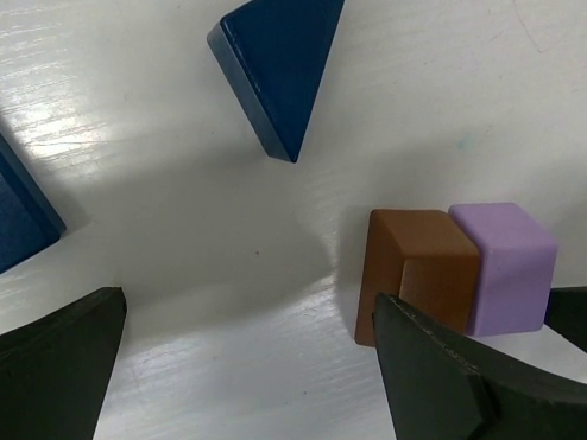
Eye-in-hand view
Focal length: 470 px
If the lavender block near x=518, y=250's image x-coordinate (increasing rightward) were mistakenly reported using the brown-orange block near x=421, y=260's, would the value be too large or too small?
Too small

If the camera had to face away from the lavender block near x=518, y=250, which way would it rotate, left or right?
Left

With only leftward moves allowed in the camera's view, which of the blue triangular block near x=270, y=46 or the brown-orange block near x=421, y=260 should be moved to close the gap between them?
The brown-orange block

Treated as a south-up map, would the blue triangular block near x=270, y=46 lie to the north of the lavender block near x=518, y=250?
No

